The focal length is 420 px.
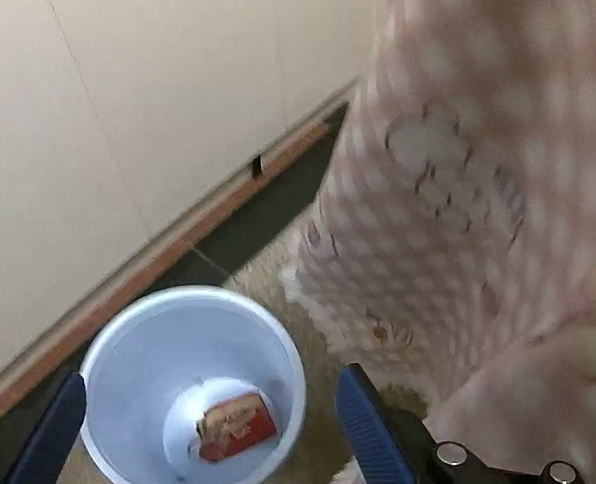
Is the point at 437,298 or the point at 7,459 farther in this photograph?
the point at 437,298

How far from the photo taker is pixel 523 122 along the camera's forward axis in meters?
0.132

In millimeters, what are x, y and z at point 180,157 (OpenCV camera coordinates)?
(-197, -147, 689)

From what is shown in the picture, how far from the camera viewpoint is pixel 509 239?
0.176 meters

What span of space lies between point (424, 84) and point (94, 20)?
441mm

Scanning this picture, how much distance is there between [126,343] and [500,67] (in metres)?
0.467

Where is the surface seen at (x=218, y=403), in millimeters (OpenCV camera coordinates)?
(-118, 252, 612)

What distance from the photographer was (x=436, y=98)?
0.161 meters

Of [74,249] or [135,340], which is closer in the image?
[135,340]

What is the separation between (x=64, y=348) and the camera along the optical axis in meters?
0.677

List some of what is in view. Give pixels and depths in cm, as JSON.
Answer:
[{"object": "red snack wrapper", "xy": [236, 425], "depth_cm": 58.6}, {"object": "pink checked cloth", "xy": [515, 116], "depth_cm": 13.4}, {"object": "light blue bin", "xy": [127, 361], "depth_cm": 47.4}]

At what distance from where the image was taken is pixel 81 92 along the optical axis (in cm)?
46.2

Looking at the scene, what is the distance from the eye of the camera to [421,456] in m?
0.079

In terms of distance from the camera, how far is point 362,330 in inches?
15.46

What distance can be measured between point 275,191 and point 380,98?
2.403 ft

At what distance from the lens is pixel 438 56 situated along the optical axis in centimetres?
14.7

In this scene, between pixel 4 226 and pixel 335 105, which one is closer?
pixel 4 226

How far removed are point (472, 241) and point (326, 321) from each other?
0.236 m
